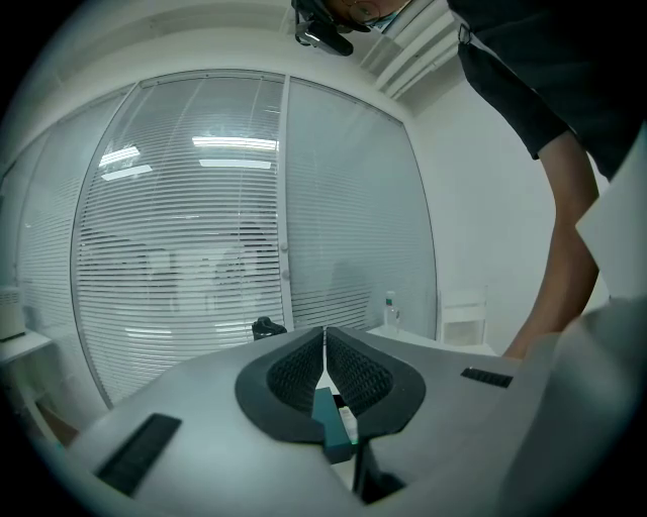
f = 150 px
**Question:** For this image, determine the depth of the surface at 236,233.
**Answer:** 53.5 cm

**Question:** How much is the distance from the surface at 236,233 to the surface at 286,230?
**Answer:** 19.8 cm

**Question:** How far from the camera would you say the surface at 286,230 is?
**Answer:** 59.7 cm

